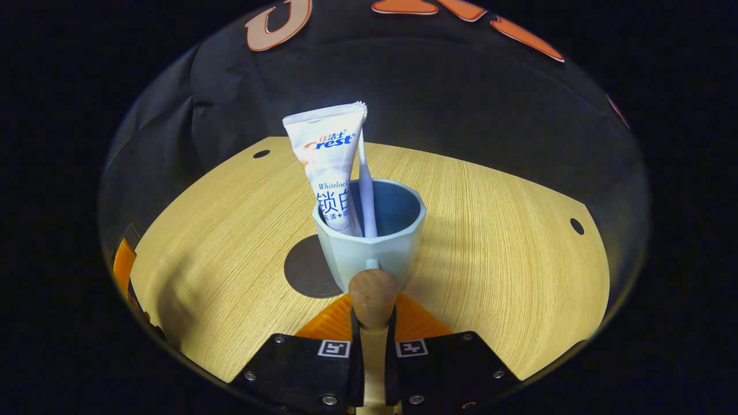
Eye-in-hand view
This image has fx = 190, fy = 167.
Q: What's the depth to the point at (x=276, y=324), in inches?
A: around 6.0 inches
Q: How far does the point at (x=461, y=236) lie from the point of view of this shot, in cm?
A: around 24.5 centimetres
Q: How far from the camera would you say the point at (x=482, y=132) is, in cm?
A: around 30.9 centimetres
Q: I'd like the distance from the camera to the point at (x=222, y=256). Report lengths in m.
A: around 0.215 metres
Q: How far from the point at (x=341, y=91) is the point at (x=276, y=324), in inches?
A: around 19.9 inches
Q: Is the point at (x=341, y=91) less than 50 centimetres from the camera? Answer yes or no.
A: yes
